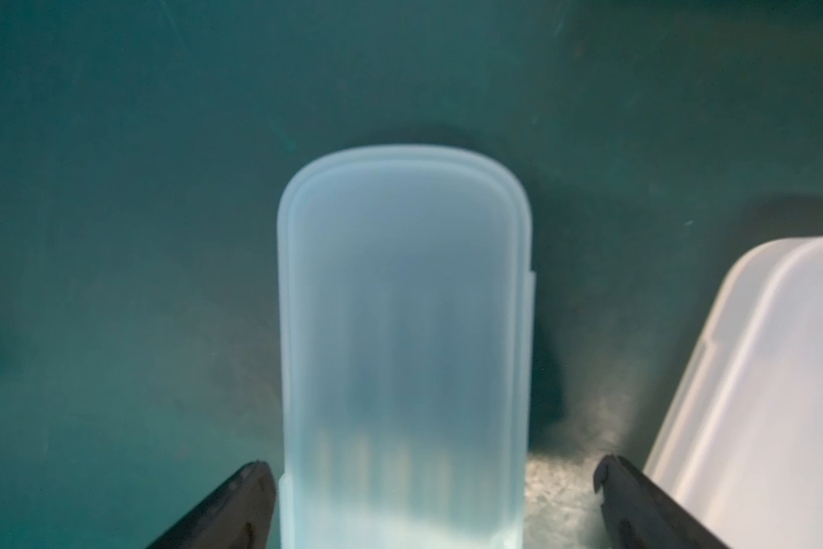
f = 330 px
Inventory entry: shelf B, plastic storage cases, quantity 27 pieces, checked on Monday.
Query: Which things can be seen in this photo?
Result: Two translucent plastic cases or lids, a dark green surface and two dark gripper fingertips are in view.
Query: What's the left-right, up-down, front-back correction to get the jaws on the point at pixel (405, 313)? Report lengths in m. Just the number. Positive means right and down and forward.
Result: -0.011, -0.025, +0.028
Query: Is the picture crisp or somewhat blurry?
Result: The picture is somewhat blurry, with soft edges and little fine detail.
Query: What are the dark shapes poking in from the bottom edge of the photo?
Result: They look like the fingertips of the gripper that the camera is mounted on.
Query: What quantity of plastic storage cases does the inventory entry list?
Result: The entry lists 27 pieces.
